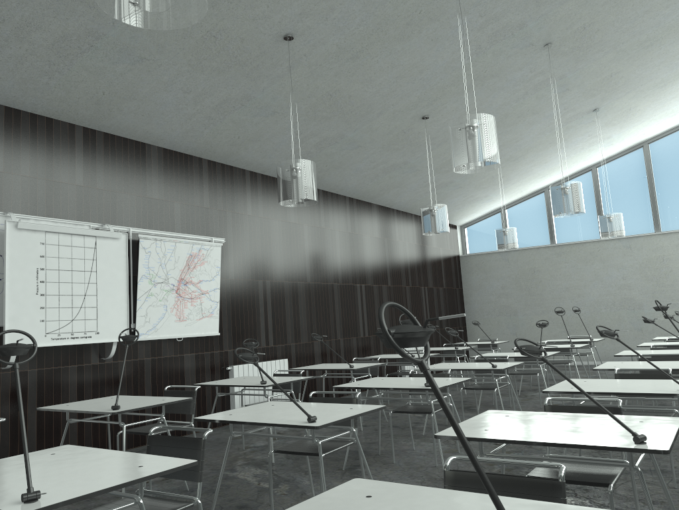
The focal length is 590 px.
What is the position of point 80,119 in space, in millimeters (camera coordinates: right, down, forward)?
(-2576, -1342, 5850)

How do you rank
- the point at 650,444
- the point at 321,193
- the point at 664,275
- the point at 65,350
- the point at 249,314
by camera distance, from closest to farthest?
the point at 650,444
the point at 65,350
the point at 249,314
the point at 321,193
the point at 664,275

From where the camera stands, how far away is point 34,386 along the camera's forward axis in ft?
17.1

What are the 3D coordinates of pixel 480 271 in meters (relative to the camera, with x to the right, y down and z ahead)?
(3.22, 0.39, 13.45)

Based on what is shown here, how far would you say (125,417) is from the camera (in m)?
5.94

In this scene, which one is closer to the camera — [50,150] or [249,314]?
[50,150]

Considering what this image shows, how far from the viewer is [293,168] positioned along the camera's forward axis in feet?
17.1

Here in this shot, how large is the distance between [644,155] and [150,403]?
37.0 feet

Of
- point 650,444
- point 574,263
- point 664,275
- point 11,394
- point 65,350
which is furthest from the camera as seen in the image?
point 574,263

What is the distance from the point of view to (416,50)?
21.2 ft

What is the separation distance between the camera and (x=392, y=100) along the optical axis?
289 inches

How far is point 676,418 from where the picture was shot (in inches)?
103

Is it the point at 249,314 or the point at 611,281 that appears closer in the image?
the point at 249,314

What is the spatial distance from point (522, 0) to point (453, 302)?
310 inches

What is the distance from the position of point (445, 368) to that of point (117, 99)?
4.13m

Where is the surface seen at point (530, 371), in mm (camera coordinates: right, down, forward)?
(2404, 1462, 7388)

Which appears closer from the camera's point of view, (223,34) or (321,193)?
(223,34)

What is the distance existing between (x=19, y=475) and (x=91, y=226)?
3.97 m

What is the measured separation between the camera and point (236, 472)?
188 inches

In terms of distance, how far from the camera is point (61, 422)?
5388 millimetres

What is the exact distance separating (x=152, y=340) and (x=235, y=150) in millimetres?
2546

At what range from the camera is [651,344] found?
6805mm

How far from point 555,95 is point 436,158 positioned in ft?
6.56
